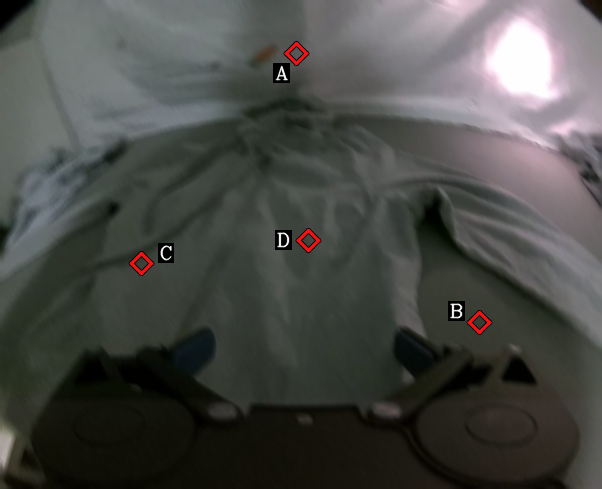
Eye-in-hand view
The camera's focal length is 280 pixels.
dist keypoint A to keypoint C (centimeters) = 47
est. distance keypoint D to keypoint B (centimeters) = 17
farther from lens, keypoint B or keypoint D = keypoint D
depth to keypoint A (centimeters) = 44
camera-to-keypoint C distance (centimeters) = 28
